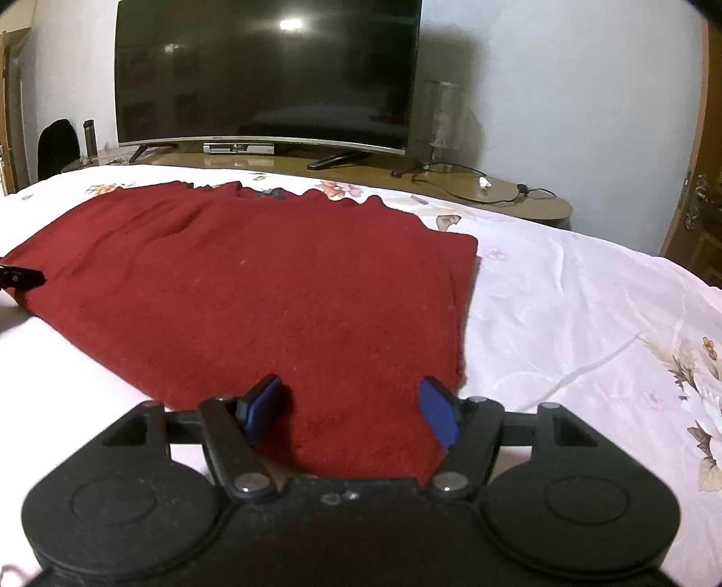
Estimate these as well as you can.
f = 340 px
nearer to lens (the spot at pixel column 336, row 171 / the spot at pixel column 537, row 239) ... The spot at pixel column 537, row 239.
camera-to-spot at pixel column 355, row 437 distance ... 13.3cm.
the spot at pixel column 316, row 56 depth value ... 70.7cm.
the spot at pixel column 289, row 284 z-depth ... 22.2cm.
further back: the spot at pixel column 197, row 239 or the spot at pixel column 92, row 146 ... The spot at pixel column 92, row 146.
